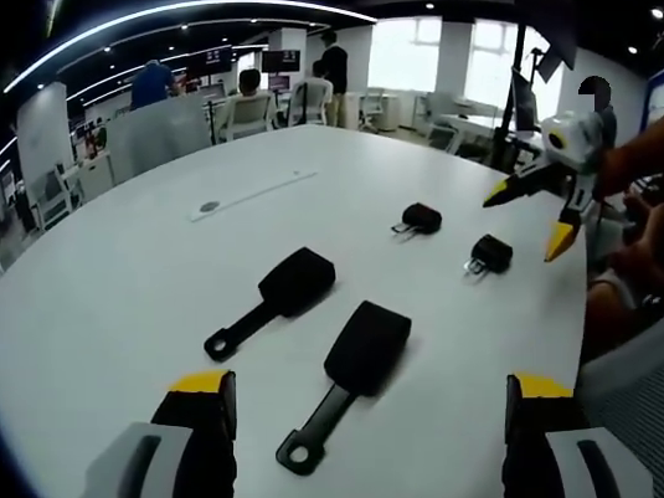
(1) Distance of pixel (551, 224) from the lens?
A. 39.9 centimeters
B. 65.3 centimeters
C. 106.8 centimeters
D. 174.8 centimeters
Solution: A
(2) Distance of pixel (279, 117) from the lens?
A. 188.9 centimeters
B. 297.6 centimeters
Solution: B
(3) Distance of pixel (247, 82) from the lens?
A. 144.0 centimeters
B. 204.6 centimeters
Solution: B
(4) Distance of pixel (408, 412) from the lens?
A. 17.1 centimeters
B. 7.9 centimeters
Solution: A
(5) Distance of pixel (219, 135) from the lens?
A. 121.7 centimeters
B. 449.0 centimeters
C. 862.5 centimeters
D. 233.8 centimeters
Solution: D
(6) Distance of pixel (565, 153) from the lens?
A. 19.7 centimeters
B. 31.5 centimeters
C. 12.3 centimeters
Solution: A
